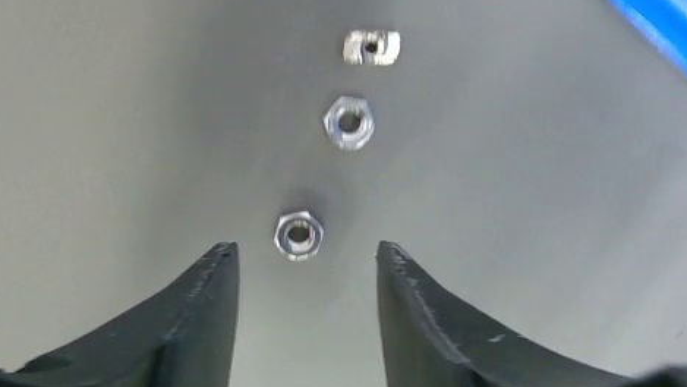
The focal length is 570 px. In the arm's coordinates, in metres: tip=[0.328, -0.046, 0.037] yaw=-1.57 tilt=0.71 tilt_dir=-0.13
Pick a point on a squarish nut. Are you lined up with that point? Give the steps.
Squarish nut: at (371, 49)
Where the gripper would land if lowered straight down: (298, 235)
Offset right in the picture: about 0.021 m
Offset up in the picture: about 0.054 m
Picture right, in the arm's axes = (cos(yaw), sin(yaw)) = (cos(-1.57), sin(-1.57)) = (0.001, -1.000)
Picture up, in the arm's axes = (-sin(yaw), cos(yaw)) = (1.000, 0.001)
Move = offset right * picture right + offset up * picture up = 0.021 * (0.001, -1.000) + 0.054 * (1.000, 0.001) = (0.054, -0.021) m
Goal = tip + move = (0.328, -0.046) + (0.054, -0.021) = (0.382, -0.067) m
Length of the move = sqrt(0.054^2 + (-0.021)^2) = 0.058 m
Lined up (within 0.02 m)? 0.058 >= 0.02, so no
